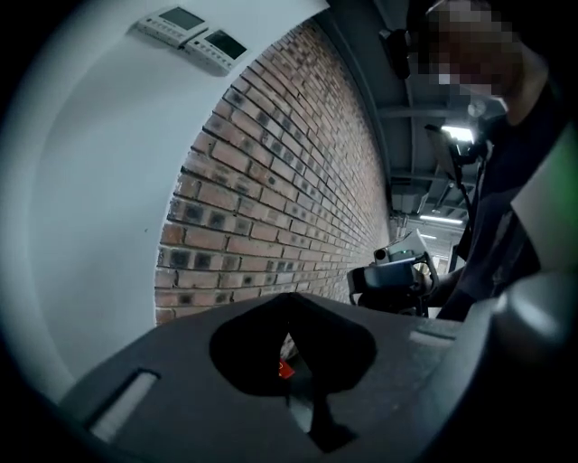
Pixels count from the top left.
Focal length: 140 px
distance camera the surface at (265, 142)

The surface at (265, 142) sits about 0.416 meters away.

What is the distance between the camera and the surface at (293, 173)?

Roughly 0.534 meters from the viewpoint.

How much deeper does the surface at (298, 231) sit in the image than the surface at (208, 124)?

It's 0.342 meters farther away.

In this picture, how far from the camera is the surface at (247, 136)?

About 0.367 meters.

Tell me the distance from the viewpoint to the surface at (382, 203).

2.379 meters.

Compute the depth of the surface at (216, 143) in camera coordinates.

The camera is 0.309 meters from the surface at (216, 143).

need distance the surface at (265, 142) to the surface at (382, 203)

It's about 2.778 meters.

